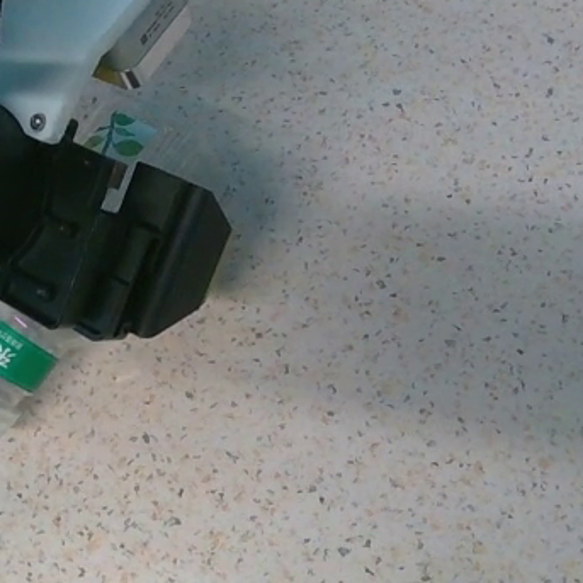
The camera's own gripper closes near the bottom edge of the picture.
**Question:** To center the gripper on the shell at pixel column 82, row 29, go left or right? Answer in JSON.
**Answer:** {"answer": "left"}

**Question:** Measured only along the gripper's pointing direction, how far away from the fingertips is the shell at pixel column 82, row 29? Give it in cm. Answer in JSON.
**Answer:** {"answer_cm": 16.1}

